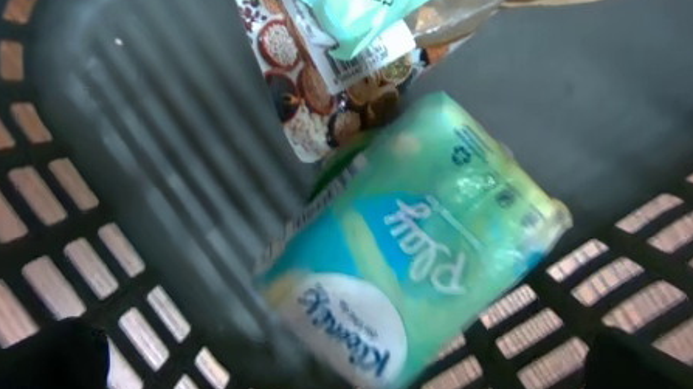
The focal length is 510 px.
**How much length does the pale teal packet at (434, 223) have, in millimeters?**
It comes to about 74 millimeters.

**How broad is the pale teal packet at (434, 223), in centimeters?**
Somewhere near 5.2 centimeters.

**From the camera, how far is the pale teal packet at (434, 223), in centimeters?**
It's 12.8 centimeters away.

